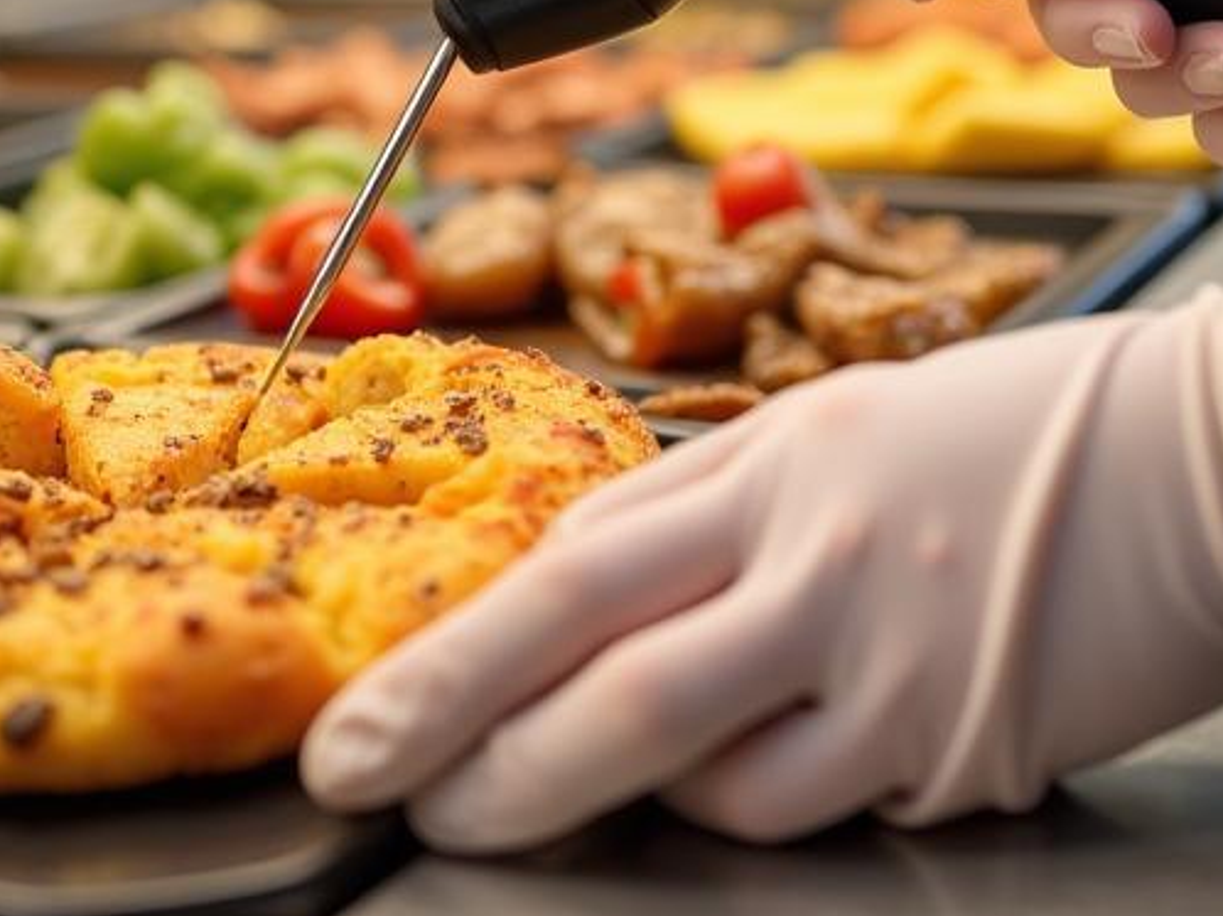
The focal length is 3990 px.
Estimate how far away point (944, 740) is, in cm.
62.8
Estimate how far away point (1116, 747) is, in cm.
63.6
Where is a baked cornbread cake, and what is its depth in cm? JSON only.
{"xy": [45, 578], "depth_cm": 64.9}
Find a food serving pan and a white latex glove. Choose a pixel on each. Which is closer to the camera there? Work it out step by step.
Food serving pan: at (983, 205), depth ≈ 108.8 cm
White latex glove: at (902, 593), depth ≈ 62.6 cm
Comparison: 62.6 < 108.8
Answer: white latex glove
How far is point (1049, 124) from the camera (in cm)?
111.8
